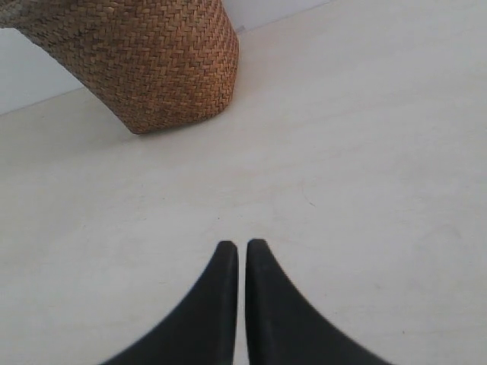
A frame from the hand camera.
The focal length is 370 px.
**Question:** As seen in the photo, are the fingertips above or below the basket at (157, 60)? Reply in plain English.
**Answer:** The fingertips appear below the basket at (157, 60) in the photo.

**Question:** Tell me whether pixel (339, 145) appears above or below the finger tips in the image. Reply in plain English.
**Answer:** Pixel (339, 145) appears above the finger tips in the image.

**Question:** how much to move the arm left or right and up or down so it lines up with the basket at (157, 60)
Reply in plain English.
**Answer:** Translate 8.9 cm to the left and 3.7 cm up.

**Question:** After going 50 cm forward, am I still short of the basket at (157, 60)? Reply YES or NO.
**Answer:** NO

